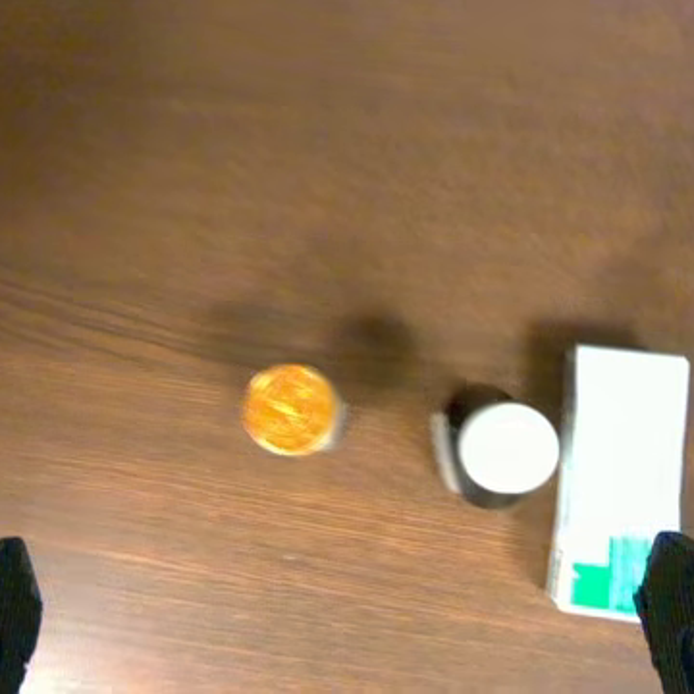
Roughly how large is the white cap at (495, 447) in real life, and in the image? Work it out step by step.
True size ~ 3.3 cm
Edge pixels: (457, 447), (558, 447)
Size in pixels = 558 - 457 = 101 px
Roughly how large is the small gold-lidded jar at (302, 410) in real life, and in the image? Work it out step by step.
True size ~ 4.5 cm
Edge pixels: (243, 410), (344, 410)
Size in pixels = 344 - 243 = 101 px
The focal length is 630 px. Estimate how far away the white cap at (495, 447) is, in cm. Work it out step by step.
Distance = focal length * true size / size in pixels = 630 * 3.3 / 101 = 20.6 cm
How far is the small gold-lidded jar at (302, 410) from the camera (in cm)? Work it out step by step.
Distance = focal length * true size / size in pixels = 630 * 4.5 / 101 = 28.1 cm
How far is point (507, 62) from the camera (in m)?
0.351
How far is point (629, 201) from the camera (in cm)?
33.3
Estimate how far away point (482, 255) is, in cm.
33.4
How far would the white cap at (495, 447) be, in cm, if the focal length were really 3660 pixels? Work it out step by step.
Distance = focal length * true size / size in pixels = 3660 * 3.3 / 101 = 119.6 cm
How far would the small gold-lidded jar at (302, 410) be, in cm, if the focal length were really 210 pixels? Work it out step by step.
Distance = focal length * true size / size in pixels = 210 * 4.5 / 101 = 9.4 cm
